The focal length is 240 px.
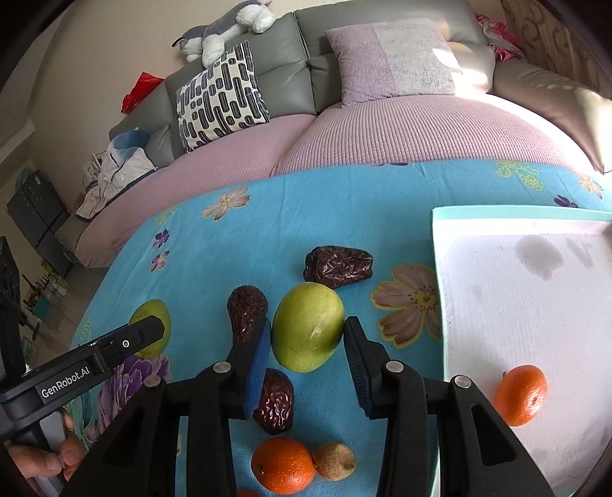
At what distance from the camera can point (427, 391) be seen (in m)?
0.068

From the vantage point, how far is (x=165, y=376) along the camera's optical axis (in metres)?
0.175

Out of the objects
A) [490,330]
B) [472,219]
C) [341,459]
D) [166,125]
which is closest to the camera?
[341,459]

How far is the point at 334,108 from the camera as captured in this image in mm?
607

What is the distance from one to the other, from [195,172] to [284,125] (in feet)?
1.032

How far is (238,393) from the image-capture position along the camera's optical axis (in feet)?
0.227

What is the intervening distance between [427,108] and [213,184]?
0.508 meters

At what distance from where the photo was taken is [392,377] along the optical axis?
7.1cm

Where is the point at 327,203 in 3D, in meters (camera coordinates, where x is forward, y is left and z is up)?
(0.264, -0.027, 0.069)

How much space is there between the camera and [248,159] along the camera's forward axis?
0.493m

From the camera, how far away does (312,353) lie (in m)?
0.111

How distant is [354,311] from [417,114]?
1.447ft

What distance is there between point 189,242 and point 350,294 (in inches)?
9.79

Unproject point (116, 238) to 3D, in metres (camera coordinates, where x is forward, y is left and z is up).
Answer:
(0.696, 0.735, 0.097)

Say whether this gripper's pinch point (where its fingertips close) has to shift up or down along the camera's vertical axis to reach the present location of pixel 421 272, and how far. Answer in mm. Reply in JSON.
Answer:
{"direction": "up", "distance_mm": 29}

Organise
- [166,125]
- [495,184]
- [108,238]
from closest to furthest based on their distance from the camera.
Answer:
[495,184]
[108,238]
[166,125]

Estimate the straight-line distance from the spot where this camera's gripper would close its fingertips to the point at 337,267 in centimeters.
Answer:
6.2

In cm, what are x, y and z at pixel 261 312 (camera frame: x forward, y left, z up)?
(17.9, 3.4, -3.8)

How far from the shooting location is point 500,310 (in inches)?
4.82

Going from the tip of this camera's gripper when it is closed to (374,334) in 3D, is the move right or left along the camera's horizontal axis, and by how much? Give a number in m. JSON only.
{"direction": "right", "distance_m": 0.048}

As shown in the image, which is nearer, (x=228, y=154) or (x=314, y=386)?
(x=314, y=386)

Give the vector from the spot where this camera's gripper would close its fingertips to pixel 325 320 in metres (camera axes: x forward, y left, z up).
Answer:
(-0.017, -0.009, 0.009)

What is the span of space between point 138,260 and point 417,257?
1.367ft

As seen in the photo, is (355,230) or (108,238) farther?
(108,238)

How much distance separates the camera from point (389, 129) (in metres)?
0.355

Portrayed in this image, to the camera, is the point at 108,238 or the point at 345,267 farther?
the point at 108,238

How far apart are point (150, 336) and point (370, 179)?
0.280 metres
